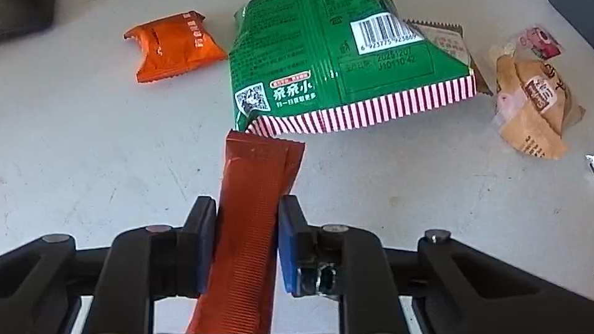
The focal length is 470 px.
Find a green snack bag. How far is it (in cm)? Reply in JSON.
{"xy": [336, 45], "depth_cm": 20.7}
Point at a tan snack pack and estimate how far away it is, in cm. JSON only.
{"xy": [532, 107], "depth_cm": 20.7}
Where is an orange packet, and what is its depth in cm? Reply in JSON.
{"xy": [174, 45], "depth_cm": 27.0}
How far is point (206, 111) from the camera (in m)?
0.258
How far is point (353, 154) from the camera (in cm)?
23.4
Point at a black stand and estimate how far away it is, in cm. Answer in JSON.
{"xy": [17, 2], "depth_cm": 34.0}
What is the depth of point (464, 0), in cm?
35.2
